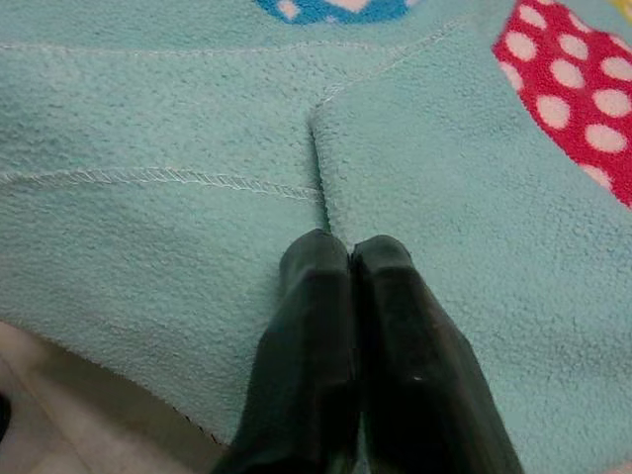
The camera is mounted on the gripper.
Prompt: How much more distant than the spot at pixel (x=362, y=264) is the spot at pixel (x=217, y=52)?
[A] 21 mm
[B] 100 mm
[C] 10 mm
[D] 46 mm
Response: [D] 46 mm

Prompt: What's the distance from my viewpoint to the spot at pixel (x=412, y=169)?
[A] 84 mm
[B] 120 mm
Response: [B] 120 mm

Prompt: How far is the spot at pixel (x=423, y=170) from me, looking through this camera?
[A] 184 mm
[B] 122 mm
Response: [B] 122 mm

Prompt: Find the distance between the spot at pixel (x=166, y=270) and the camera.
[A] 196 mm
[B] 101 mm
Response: [B] 101 mm

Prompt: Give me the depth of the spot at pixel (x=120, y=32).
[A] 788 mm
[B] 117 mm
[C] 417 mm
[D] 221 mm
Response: [B] 117 mm

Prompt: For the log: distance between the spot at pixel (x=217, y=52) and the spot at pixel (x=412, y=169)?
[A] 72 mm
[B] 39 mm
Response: [A] 72 mm

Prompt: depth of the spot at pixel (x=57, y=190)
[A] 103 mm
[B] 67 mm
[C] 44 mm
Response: [A] 103 mm

